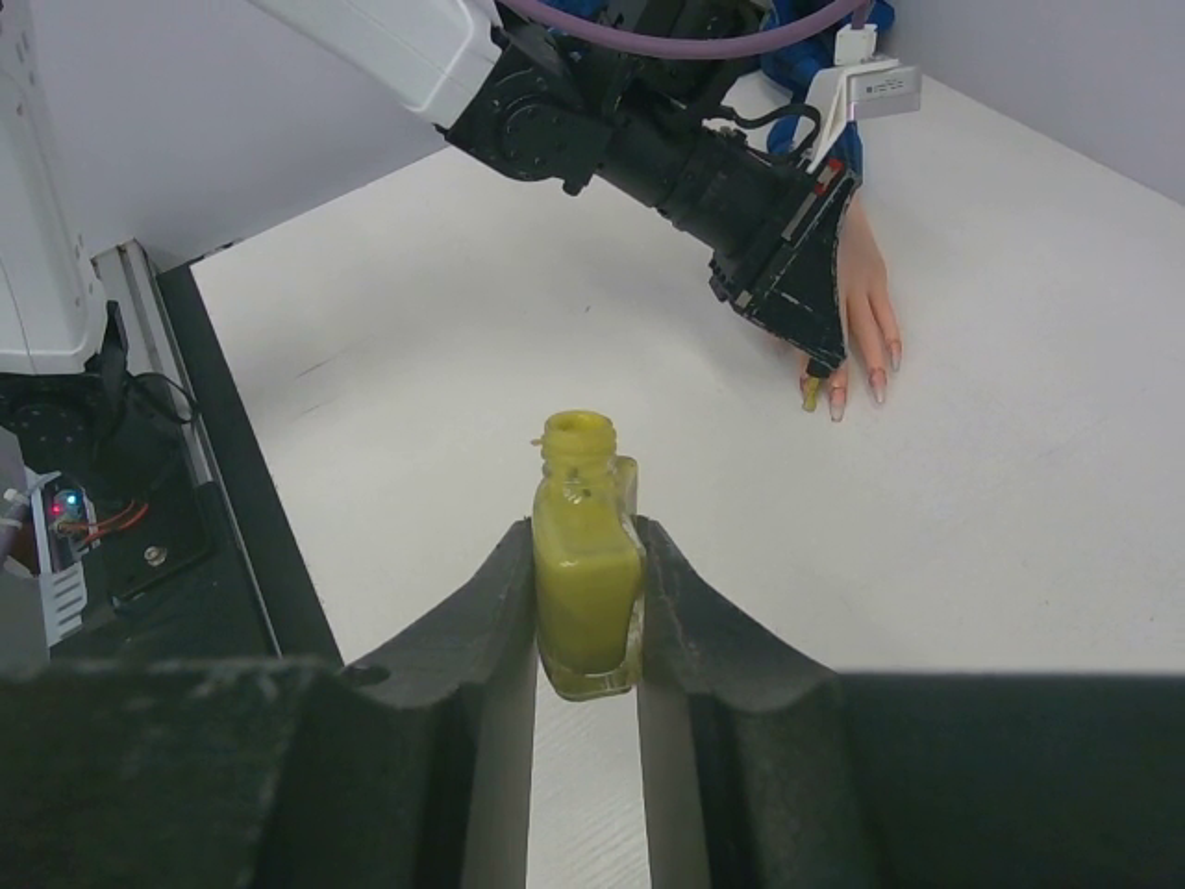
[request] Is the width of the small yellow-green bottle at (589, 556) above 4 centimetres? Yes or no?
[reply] No
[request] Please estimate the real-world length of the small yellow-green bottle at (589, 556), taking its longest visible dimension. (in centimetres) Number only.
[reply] 4.7
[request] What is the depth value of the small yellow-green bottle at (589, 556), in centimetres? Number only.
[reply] 11.2
